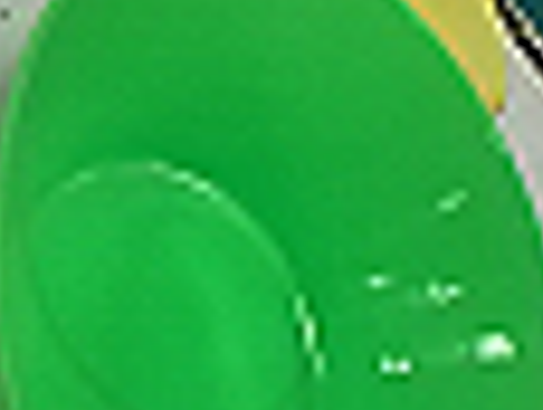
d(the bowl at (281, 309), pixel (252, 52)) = 8.5 centimetres
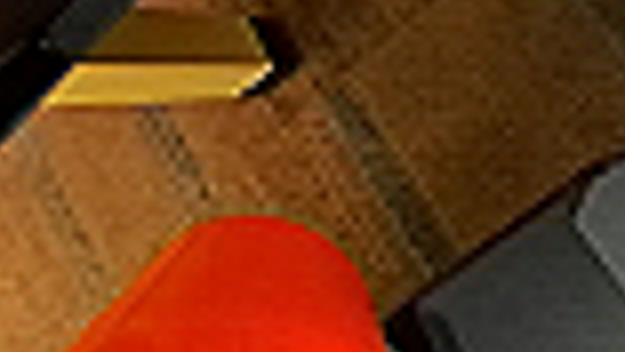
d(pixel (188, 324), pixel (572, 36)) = 74.4 centimetres
